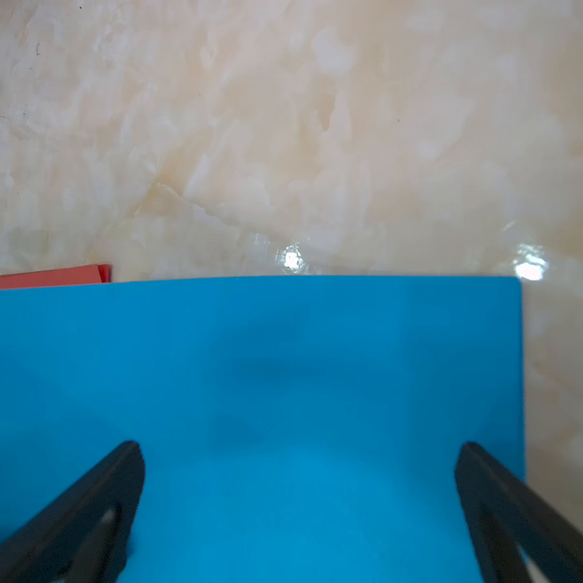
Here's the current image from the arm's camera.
How far does the hand need to go straight ahead to be even with the red paper at pixel <52, 278> (inches)? Round it.
7 in.

How far across, left or right, is the red paper at pixel <52, 278> from the jaws (inches)? Round it.
8 in to the left.

